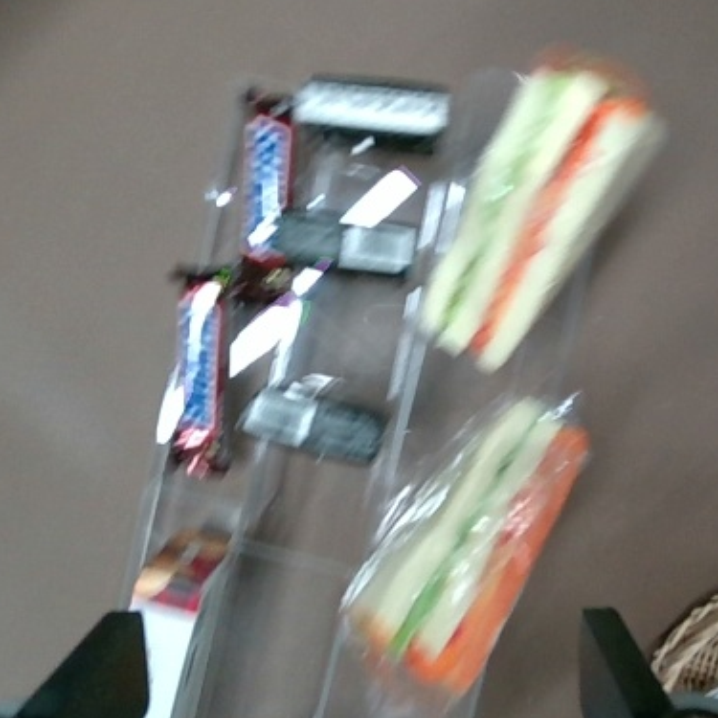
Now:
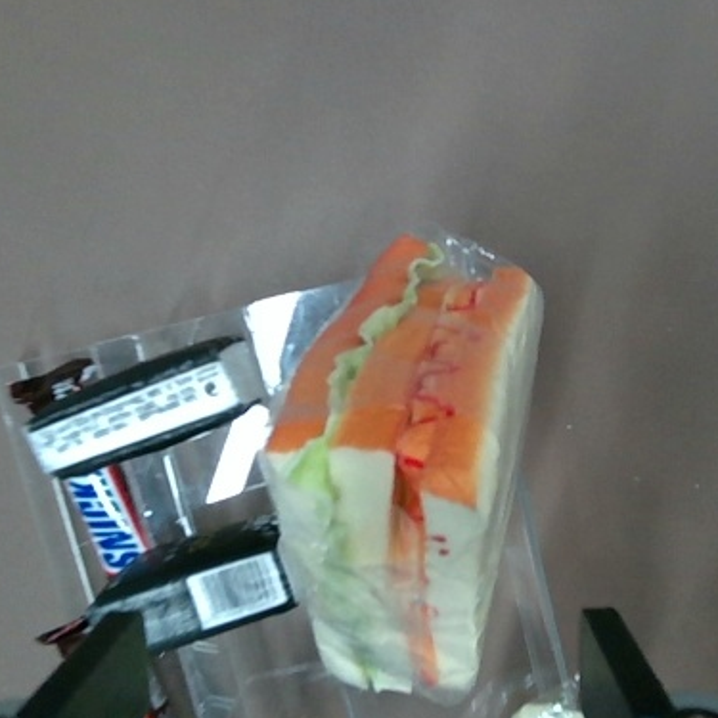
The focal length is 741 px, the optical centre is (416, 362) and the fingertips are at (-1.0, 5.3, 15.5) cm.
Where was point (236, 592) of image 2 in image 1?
[379, 246]
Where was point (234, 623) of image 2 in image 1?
[360, 272]
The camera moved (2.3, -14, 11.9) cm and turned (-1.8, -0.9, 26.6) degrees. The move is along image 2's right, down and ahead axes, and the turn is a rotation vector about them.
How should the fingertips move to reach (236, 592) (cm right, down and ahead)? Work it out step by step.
Same point in image 1: (379, 246)
Lens distortion: small
Without the rotation = (379, 246) rotated by (1.8, 0.9, -26.6) degrees = (337, 249)
Disparity in y = 249 − 592 = -343 px
Pixels from centre = 249 − 362 = -113 px
Depth = (focal length × move down − pixels from centre × move ahead) / disparity = (741 × (-14) − (-113) × 11.9) / (-343) = (-10374 − (-1344.7)) / (-343) = -9029.3 / (-343) = 26.3 cm
Right of the camera = (x − centre x) × depth / focal length = (236 − 416) × 26.3 / 741 = -6.4 cm
Down from the camera = (y − centre y) × depth / focal length = (592 − 362) × 26.3 / 741 = 8.2 cm
From the fingertips = (right, down, depth) − fingertips = (-6.4, 8.2, 26.3) − (-1.0, 5.3, 15.5) = (-5.4, 2.9, 10.8) cm
Would the fingertips close on that exact spot? no
